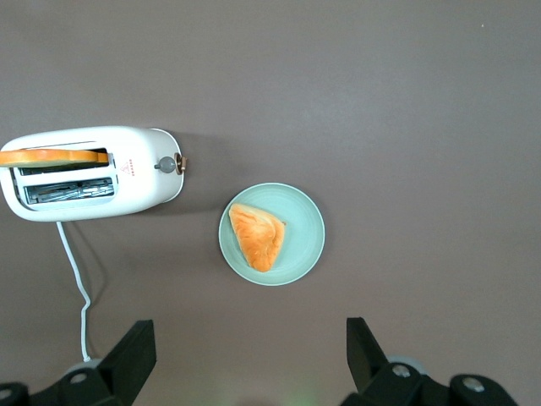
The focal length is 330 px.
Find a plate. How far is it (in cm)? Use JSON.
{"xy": [281, 199], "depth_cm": 61.5}
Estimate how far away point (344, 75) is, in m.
0.587
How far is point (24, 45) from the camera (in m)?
0.581
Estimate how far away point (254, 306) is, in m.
0.657
